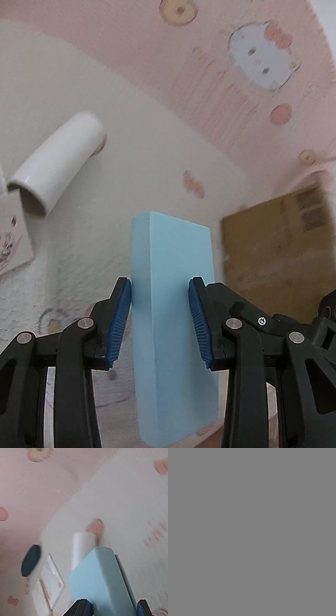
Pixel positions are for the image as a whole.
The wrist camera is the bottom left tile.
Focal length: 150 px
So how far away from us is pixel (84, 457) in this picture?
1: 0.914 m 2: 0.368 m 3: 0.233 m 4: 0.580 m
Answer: 2
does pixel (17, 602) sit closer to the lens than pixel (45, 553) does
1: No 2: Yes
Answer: 1
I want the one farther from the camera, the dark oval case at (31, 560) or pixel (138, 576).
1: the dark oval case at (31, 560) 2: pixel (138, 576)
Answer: 1
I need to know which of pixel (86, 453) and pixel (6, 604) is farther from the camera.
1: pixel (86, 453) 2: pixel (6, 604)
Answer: 2
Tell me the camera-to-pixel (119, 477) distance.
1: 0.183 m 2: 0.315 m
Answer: 2
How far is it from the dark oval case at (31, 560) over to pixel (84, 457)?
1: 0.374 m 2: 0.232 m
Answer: 1
